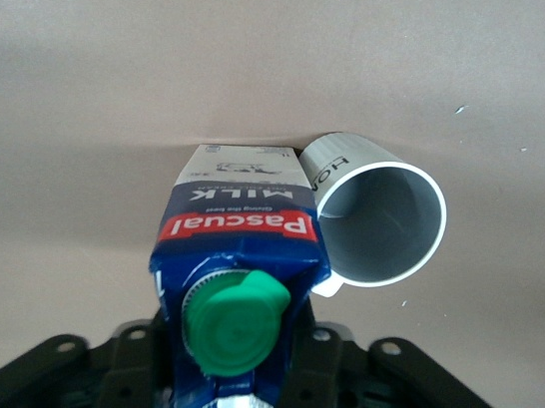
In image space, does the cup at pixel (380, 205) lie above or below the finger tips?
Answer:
Above.
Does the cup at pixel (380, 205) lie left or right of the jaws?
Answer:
Right.
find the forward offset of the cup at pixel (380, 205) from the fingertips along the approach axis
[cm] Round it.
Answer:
Approximately 14 centimetres.
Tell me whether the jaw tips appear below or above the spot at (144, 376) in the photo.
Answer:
Above.
